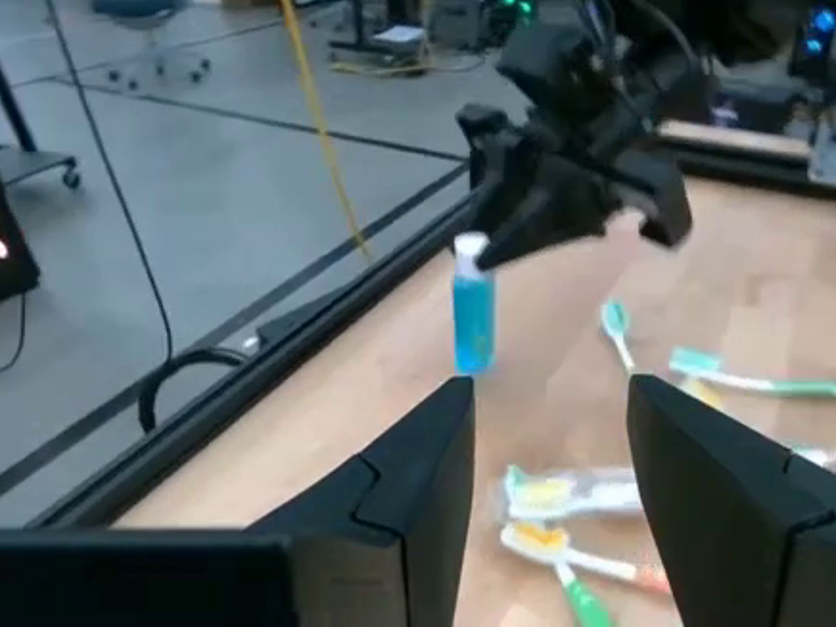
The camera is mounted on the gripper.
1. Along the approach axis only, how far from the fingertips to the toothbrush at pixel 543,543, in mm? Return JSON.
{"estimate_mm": 144}
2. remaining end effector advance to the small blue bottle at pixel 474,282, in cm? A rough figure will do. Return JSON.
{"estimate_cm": 26}
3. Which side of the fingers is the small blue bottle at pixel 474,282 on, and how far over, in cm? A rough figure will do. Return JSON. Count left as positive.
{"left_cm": 2}
